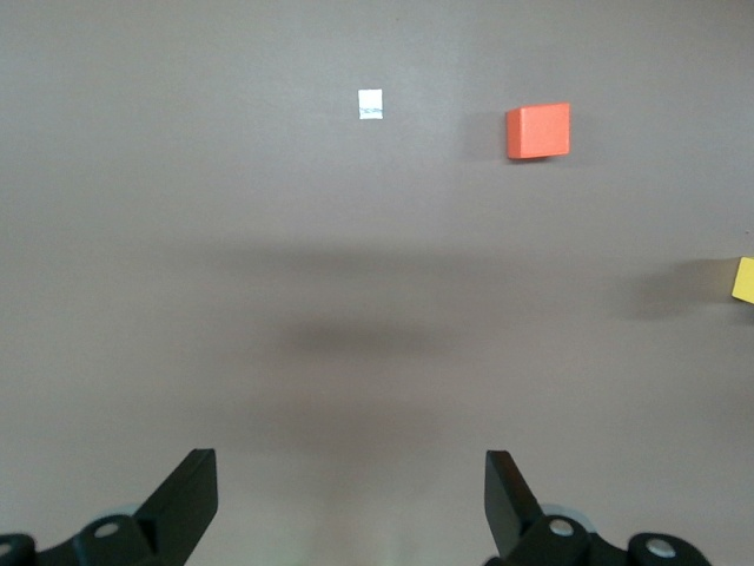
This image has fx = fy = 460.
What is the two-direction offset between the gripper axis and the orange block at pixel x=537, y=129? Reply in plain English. To line the gripper up with the orange block at pixel x=537, y=129 in its own frame, it should move 165 mm to the right and 194 mm up.
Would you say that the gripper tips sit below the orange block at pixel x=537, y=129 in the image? Yes.
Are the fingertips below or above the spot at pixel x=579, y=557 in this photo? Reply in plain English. In the photo, the fingertips are above the spot at pixel x=579, y=557.
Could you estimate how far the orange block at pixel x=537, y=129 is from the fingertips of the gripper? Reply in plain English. The gap between the jaw tips and the orange block at pixel x=537, y=129 is about 397 mm.
